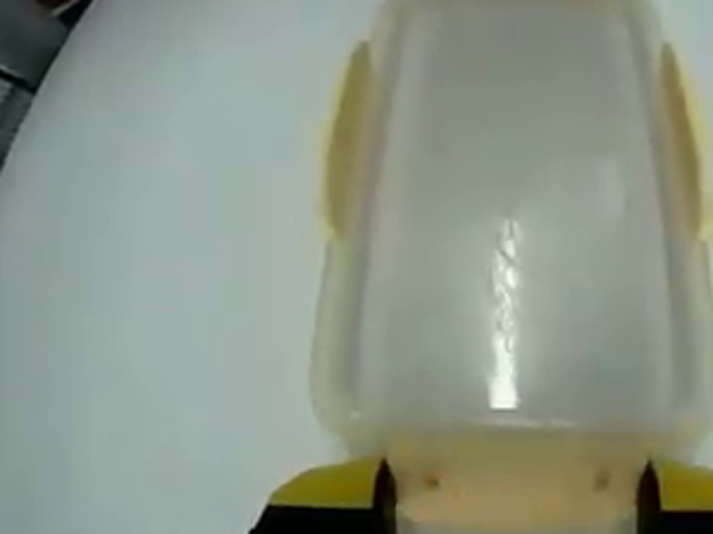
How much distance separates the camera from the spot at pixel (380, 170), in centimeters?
15.7 centimeters
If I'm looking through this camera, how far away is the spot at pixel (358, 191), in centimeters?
15.7 centimeters
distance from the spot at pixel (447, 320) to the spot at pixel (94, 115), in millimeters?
203 millimeters
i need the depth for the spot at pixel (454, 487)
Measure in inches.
4.6 inches
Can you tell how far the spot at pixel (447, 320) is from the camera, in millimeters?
135 millimeters
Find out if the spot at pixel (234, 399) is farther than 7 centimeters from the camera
yes
